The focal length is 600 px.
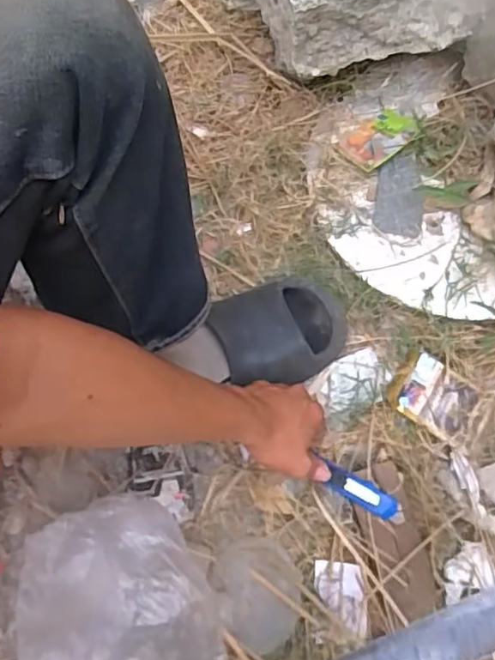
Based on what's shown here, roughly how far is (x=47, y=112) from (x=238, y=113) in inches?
21.90

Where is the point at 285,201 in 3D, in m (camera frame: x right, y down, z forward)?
(0.049, -0.171, 0.766)

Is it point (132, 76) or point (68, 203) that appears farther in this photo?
point (68, 203)

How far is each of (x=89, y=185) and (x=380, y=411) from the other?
1.526ft

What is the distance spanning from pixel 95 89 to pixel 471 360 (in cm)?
55.9

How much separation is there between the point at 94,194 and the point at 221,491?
44.0 centimetres

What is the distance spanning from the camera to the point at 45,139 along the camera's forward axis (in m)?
0.31

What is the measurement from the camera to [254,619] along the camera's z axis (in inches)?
27.09

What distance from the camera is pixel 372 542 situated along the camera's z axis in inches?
26.73

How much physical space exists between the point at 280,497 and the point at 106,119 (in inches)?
19.25

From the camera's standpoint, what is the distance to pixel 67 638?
0.63 m

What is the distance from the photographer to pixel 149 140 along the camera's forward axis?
14.73 inches

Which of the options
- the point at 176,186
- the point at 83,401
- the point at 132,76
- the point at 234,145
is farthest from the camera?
the point at 234,145

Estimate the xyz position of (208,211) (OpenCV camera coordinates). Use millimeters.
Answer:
(-53, -164, 797)

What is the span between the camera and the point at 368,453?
0.71m

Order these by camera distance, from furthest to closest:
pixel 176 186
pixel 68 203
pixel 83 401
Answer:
pixel 176 186 → pixel 83 401 → pixel 68 203

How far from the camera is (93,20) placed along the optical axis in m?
0.29

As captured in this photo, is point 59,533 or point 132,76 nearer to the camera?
point 132,76

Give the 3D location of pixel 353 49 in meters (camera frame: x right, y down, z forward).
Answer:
(0.133, -0.352, 0.692)

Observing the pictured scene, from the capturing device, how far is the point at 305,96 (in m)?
0.80

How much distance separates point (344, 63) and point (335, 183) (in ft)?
0.52

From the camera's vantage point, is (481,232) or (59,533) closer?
(59,533)

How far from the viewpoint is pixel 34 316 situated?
1.301 ft
